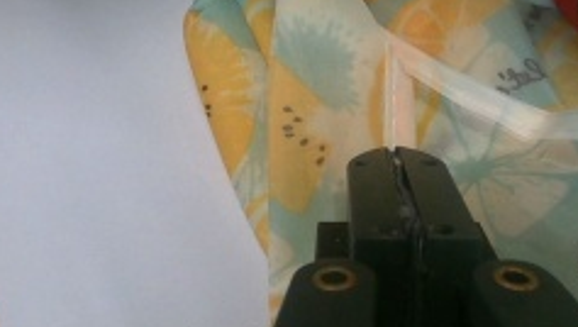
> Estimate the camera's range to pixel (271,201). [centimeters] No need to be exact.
I'd say 10 cm.
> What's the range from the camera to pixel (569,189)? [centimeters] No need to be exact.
Estimated at 9 cm.
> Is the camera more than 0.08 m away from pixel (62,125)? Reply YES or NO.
YES
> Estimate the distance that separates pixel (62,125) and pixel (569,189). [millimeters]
It comes to 148 mm.
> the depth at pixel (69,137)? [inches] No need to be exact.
Depth: 7 in.
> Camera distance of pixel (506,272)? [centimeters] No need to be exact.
I'd say 7 cm.
